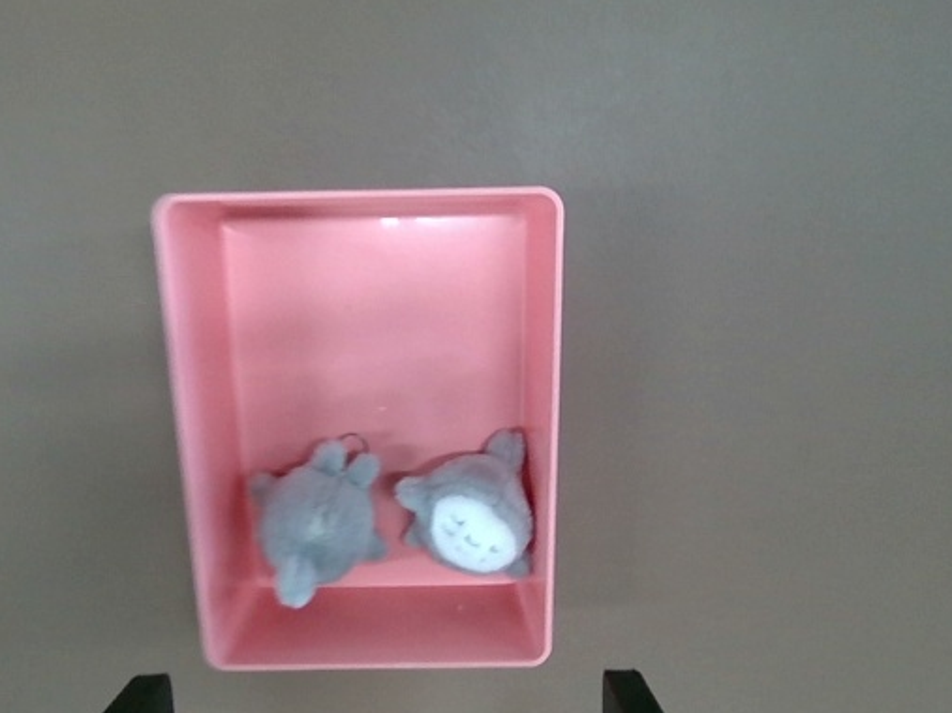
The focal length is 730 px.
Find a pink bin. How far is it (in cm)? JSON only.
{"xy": [391, 318], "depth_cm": 53.8}
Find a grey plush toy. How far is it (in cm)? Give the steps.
Position in the image: (316, 533)
Edge pixels: (262, 540), (371, 506)
Size in pixels = sqrt((371 - 262)^2 + (540 - 506)^2) = 114 px
Real size ≈ 8.2 cm
Distance = focal length * real size / size in pixels = 730 * 8.2 / 114 = 52.5 cm
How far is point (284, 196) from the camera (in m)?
0.42
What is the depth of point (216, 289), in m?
0.52
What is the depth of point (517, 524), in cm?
50.9
